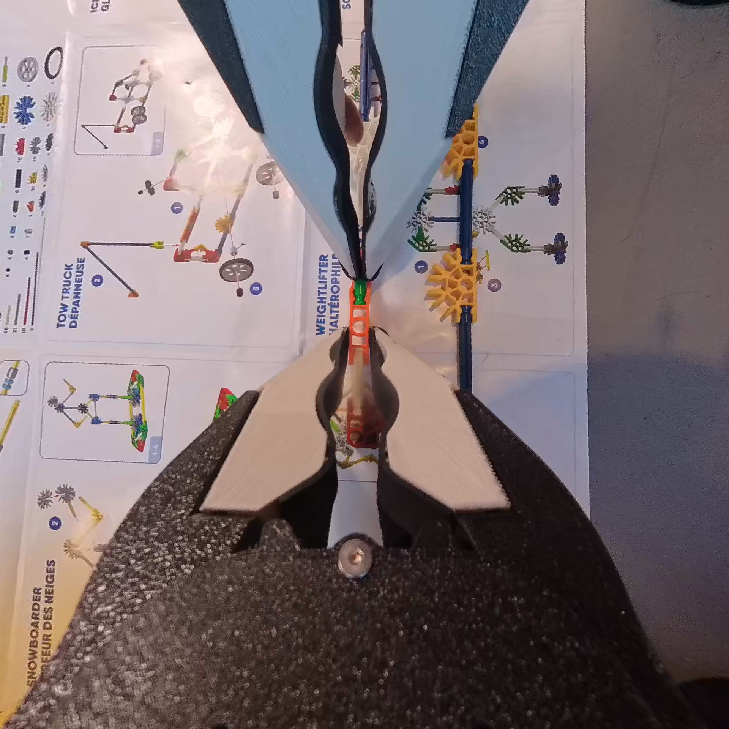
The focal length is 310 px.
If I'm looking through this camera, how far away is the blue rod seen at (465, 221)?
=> 6.2 in
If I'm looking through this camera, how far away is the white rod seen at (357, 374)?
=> 6.0 in
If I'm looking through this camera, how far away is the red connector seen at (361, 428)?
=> 5.9 in
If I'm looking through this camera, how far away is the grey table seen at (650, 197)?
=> 6.1 in
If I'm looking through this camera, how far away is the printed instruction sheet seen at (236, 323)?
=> 6.5 in
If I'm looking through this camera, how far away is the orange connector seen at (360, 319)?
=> 5.9 in
